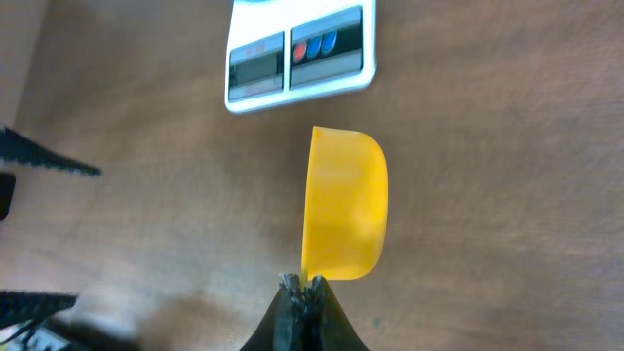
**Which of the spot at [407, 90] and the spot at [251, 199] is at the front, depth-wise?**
spot at [407, 90]

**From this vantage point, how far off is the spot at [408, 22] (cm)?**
24.2

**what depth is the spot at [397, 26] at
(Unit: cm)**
24.6

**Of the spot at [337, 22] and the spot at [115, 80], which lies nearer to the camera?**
spot at [337, 22]

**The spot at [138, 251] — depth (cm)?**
36.4

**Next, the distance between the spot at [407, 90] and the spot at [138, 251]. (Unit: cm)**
33.5

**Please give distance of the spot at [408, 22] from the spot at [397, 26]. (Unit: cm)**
0.8

